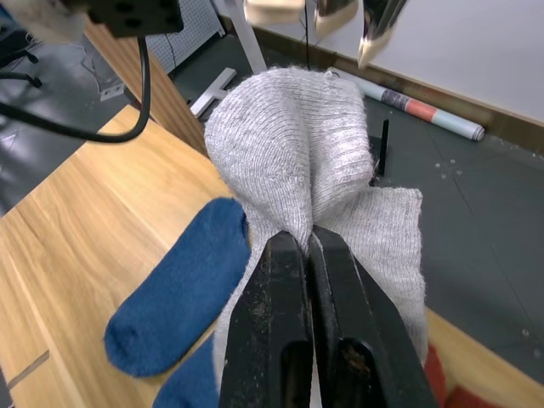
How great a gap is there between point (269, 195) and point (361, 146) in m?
0.039

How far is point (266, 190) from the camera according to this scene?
98 mm

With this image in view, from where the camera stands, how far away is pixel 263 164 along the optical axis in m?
0.097

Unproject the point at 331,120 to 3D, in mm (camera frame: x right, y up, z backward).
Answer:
(20, 28, -113)

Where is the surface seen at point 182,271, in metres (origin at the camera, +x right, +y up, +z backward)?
(-0.085, -0.066, -0.312)

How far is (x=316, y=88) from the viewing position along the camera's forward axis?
11.3 centimetres

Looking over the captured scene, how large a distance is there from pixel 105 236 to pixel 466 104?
1171 mm

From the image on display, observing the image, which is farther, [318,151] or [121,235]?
[121,235]

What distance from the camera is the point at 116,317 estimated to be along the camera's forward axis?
0.298 metres

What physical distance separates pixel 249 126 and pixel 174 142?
346 mm

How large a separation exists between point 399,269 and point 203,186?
0.285 metres

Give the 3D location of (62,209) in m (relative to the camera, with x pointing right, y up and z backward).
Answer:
(-0.266, -0.010, -0.415)

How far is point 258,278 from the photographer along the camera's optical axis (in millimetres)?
75

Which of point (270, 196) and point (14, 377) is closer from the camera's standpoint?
point (270, 196)

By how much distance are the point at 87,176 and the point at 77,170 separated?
0.086 ft

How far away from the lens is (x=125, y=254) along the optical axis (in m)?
0.350

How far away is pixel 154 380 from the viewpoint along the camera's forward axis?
10.81 inches

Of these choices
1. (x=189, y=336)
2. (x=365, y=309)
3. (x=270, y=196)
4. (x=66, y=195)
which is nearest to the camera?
(x=365, y=309)

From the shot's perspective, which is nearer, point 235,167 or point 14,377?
point 235,167

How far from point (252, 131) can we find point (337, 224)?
4.4 cm

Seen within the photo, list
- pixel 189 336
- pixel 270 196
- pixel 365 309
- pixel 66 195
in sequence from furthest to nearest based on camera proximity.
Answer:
1. pixel 66 195
2. pixel 189 336
3. pixel 270 196
4. pixel 365 309

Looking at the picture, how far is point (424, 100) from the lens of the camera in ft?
3.973

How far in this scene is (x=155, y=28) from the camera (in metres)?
0.162
